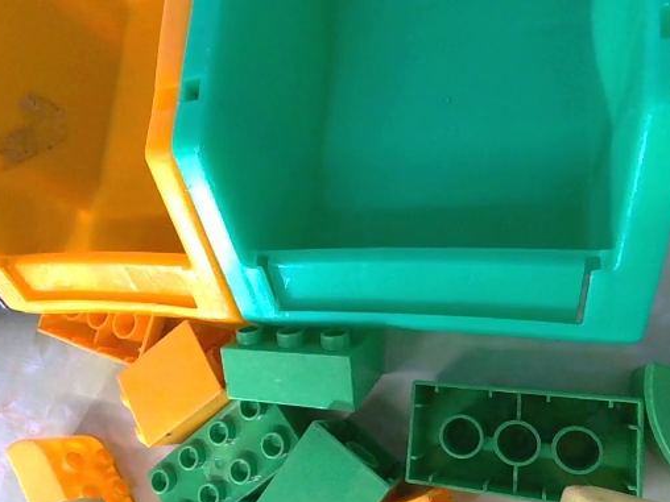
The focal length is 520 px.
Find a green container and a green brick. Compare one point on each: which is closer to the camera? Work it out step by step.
Green container: pixel (462, 165), depth ≈ 18.7 cm
Green brick: pixel (327, 368), depth ≈ 16.2 cm
Depths: 16.2 < 18.7
Answer: green brick
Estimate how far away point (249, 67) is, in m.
0.159
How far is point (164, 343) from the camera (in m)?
0.192
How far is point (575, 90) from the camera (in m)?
0.175
